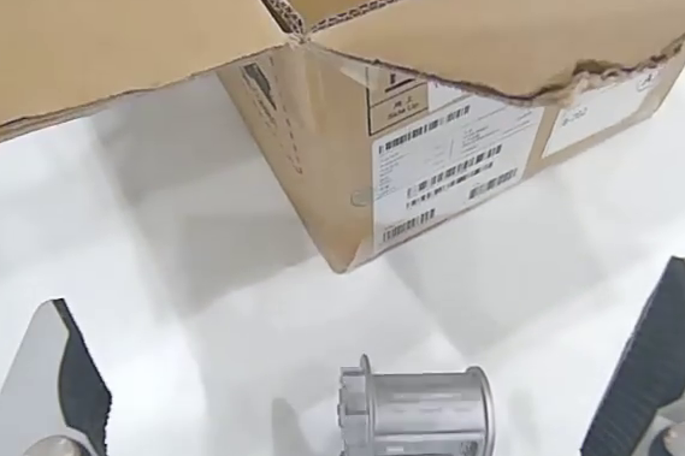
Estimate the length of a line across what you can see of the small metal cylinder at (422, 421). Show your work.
True size ≈ 6.1 cm
Endpoints: (338, 421), (492, 421)
Apparent size = 492 − 338 = 154 px
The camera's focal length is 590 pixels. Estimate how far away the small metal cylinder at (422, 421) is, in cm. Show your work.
Distance = focal length × true size / apparent size = 590 × 6.1 / 154 = 23.4 cm
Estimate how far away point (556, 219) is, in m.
0.335
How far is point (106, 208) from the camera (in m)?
0.343
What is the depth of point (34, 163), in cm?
36.0
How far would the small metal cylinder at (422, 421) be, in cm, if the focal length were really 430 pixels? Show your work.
Distance = focal length × true size / apparent size = 430 × 6.1 / 154 = 17.0 cm
